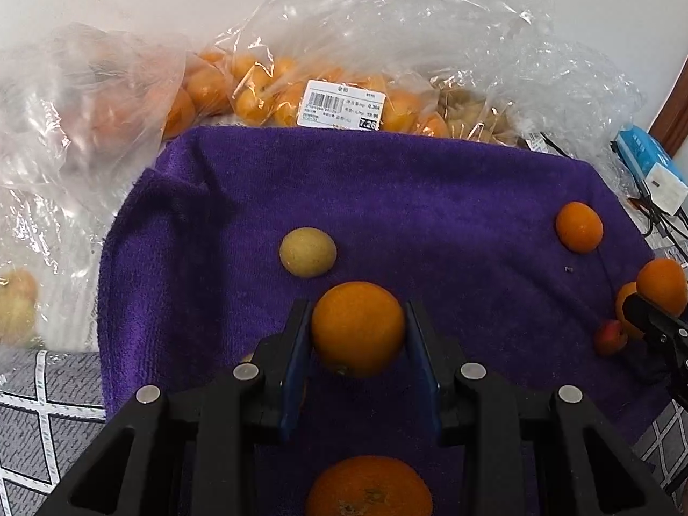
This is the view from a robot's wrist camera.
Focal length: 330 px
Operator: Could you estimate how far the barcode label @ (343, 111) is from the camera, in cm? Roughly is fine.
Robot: About 22cm from the camera.
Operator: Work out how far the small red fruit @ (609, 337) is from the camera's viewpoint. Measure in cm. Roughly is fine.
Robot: The depth is 15cm.
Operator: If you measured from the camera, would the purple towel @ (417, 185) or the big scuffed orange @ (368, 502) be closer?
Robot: Closer: the big scuffed orange
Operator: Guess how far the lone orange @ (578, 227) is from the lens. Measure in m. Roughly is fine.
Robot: About 0.20m.
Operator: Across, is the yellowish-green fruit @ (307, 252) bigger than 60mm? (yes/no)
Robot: no
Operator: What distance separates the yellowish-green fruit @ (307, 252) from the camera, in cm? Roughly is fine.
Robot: It's 14cm away.
